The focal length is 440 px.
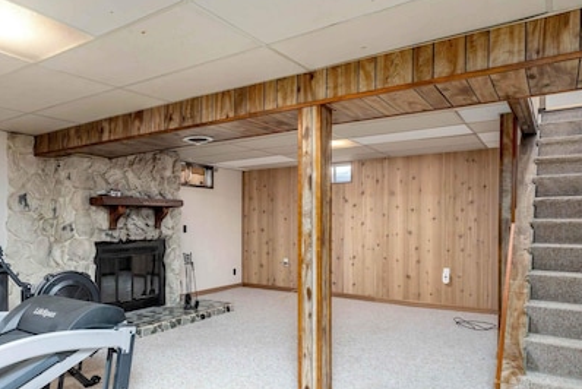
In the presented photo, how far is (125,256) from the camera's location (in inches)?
204

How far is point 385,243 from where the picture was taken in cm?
659

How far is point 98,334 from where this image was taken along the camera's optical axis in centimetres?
232

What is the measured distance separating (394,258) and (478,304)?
47.4 inches

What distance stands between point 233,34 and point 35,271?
357 cm

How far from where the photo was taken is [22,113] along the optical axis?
3456mm

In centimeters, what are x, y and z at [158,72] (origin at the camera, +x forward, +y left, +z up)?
(268, 83, 75)

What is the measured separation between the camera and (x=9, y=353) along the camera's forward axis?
1820mm

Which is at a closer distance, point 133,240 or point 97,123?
point 97,123

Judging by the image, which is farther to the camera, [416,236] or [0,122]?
[416,236]

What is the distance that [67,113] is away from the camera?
3.51m

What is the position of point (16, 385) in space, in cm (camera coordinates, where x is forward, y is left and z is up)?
(191, 133, -93)

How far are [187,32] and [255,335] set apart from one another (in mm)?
3274

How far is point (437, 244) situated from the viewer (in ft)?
20.5

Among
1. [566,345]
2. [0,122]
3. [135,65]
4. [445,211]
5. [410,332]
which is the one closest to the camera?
[135,65]

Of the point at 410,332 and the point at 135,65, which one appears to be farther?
the point at 410,332

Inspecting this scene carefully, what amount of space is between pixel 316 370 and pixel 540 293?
1871 mm

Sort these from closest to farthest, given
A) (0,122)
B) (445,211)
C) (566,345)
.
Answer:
(566,345), (0,122), (445,211)

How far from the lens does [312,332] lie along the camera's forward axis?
2.75m

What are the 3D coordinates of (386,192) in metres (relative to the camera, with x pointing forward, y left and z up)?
(6.61, -1.34, 0.01)

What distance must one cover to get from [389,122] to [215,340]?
2698 millimetres

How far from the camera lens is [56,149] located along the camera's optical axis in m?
4.15

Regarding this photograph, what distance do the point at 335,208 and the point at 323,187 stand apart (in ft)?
13.9
